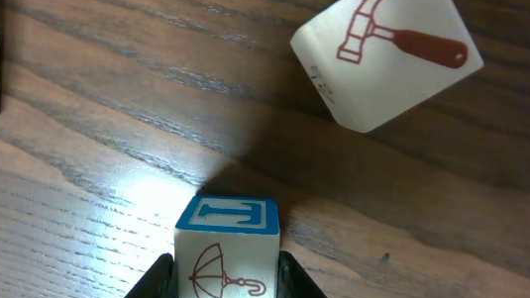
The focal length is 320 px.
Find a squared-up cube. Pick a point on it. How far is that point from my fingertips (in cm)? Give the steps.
Where the fingertips would meet: pixel (220, 282), depth ≈ 9.5 cm
Squared-up cube: pixel (227, 228), depth ≈ 9.1 cm
Forward = object depth − fingertip depth = 9.1 − 9.5 = -0.4 cm
Right of the fingertips ≈ 0.2 cm
Down from the fingertips ≈ -1.7 cm
Total distance = √(forward² + right² + down²) = √((-0.4)² + 0.2² + (-1.7)²) = 1.8 cm
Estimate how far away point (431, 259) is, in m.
0.113
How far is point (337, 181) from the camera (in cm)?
11.1
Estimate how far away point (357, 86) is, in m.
0.076
